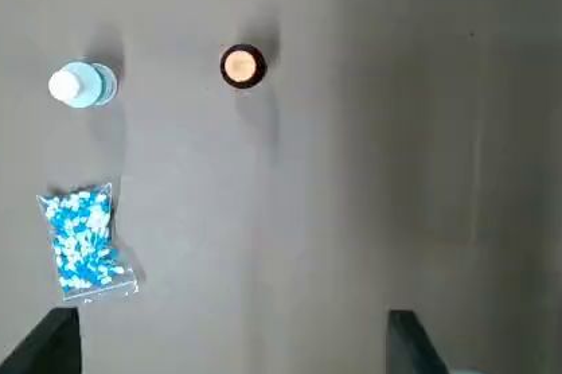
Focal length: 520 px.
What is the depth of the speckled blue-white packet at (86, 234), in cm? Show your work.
Real size: about 12.8 cm
Edges: (75, 191), (101, 293)
Size in pixels = sqrt((101 - 75)^2 + (293 - 191)^2) = 105 px
Depth = focal length * real size / size in pixels = 520 * 12.8 / 105 = 63.4 cm
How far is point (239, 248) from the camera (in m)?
0.62
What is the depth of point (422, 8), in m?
0.57
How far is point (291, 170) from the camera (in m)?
0.60
